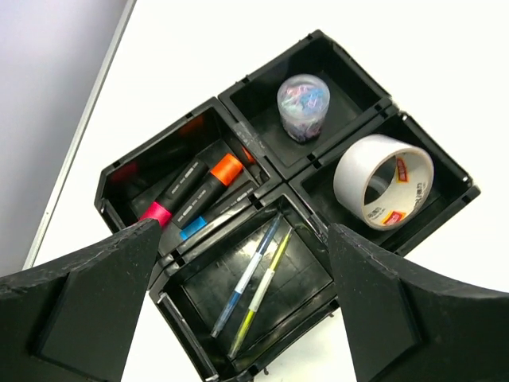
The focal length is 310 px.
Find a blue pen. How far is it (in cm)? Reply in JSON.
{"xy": [248, 274], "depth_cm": 35.0}
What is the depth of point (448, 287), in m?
0.07
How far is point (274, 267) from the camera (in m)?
0.35
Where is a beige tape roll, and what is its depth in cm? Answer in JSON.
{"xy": [382, 178], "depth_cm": 36.2}
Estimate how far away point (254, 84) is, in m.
0.34
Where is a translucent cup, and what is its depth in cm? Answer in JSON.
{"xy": [303, 107], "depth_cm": 35.6}
